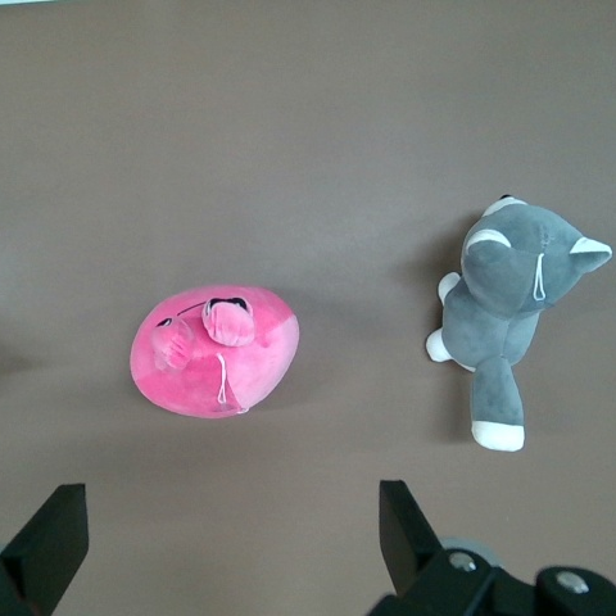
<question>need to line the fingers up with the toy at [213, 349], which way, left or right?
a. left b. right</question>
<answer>a. left</answer>
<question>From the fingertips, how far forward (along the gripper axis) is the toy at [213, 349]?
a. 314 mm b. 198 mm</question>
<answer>a. 314 mm</answer>
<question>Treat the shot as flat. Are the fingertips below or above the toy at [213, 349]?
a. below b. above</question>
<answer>a. below</answer>
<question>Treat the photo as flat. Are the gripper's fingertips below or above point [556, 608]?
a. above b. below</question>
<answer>a. above</answer>
